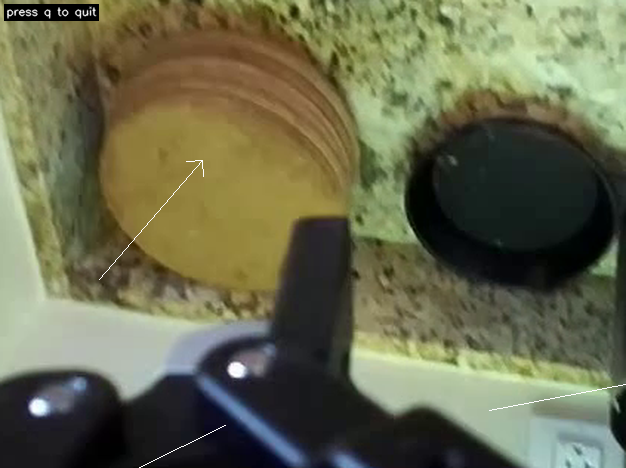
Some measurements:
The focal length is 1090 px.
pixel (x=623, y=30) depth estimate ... 70.9cm
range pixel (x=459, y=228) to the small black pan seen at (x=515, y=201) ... 5.5cm
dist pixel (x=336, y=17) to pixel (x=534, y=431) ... 32.9cm
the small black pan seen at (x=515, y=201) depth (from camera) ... 82.0cm
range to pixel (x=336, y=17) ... 76.3cm
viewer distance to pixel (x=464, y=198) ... 83.1cm
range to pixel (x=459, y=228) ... 85.2cm
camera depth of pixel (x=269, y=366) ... 11.7cm
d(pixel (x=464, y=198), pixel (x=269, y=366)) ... 72.6cm
